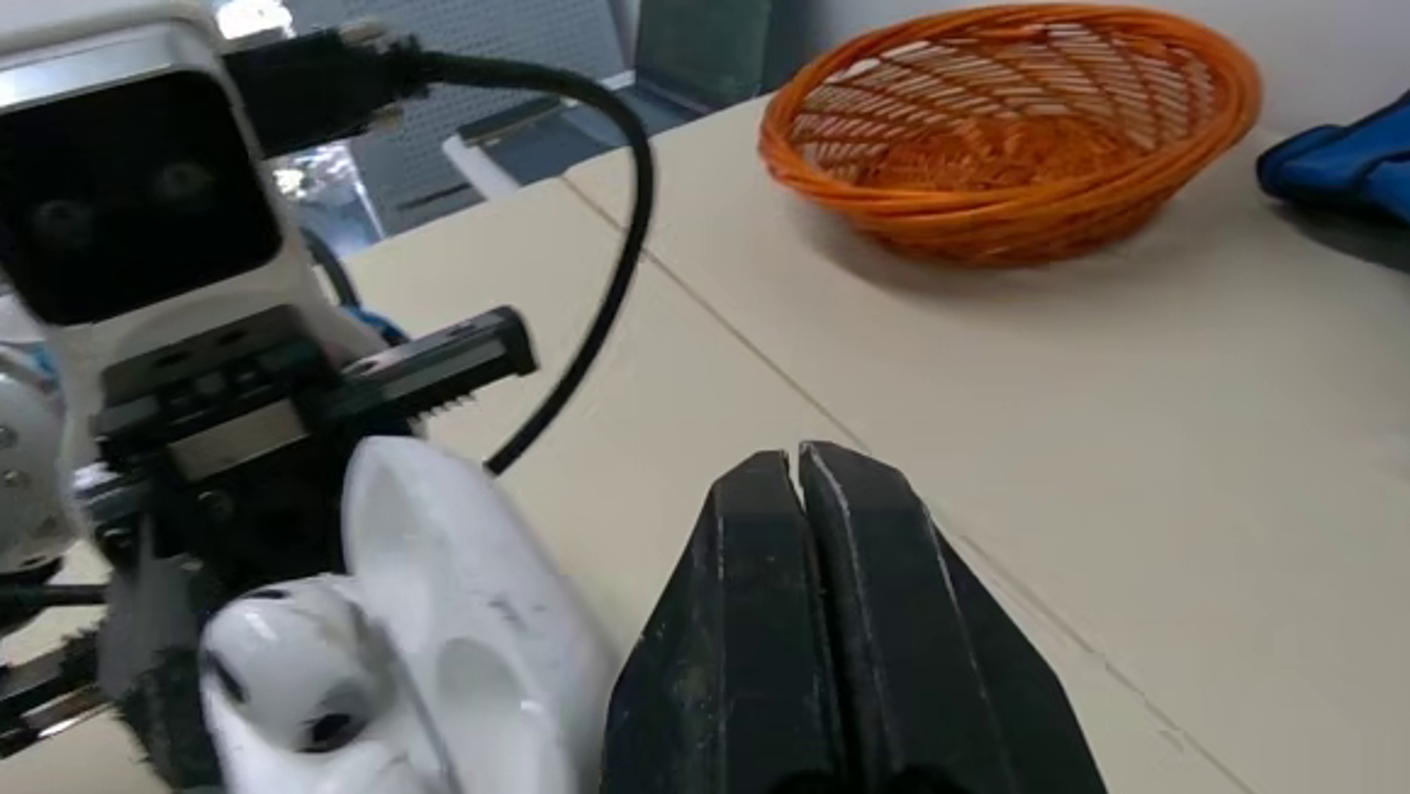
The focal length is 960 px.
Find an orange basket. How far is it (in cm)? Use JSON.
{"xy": [999, 135], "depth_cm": 62.5}
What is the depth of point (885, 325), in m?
0.516
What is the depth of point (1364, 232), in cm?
50.4
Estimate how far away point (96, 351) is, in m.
0.155
